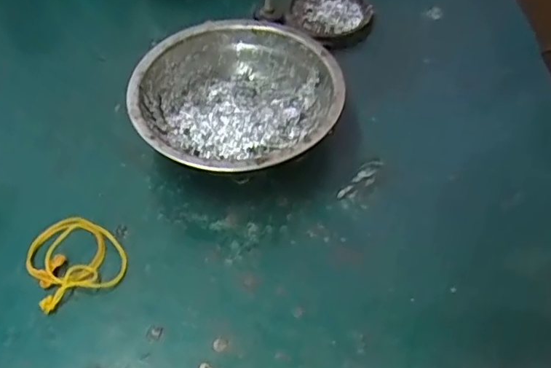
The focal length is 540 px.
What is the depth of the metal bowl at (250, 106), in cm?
34.2
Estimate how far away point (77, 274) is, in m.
0.305
